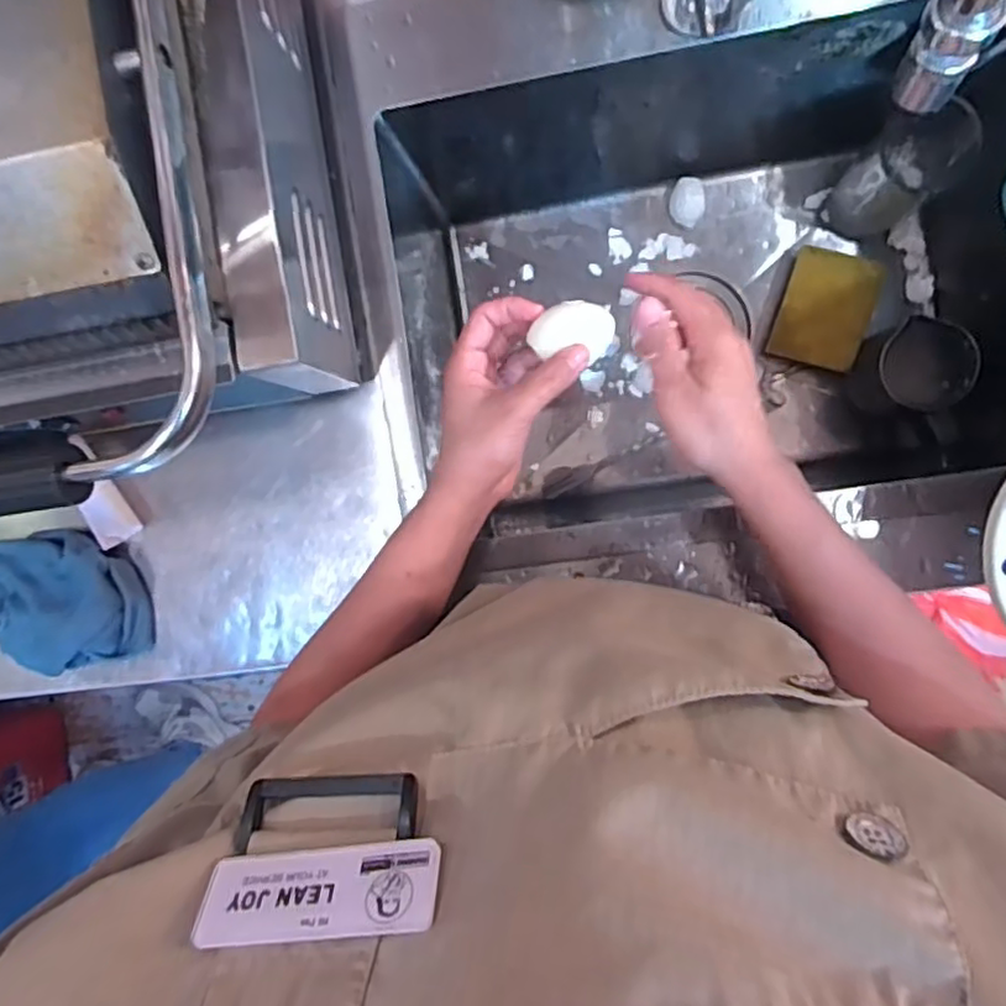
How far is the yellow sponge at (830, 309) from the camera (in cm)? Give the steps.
Endpoints: (845, 253), (806, 365)
Real size: about 10.7 cm
Apparent size = sqrt((845 - 806)^2 + (365 - 253)^2) = 119 px
Focal length: about 720 px
Distance from the camera = focal length * real size / apparent size = 720 * 10.7 / 119 = 64.7 cm
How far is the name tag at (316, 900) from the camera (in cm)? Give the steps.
Endpoints: (200, 905), (438, 884)
Real size: about 7.2 cm
Apparent size = sqrt((438 - 200)^2 + (905 - 884)^2) = 239 px
Distance from the camera = focal length * real size / apparent size = 720 * 7.2 / 239 = 21.7 cm
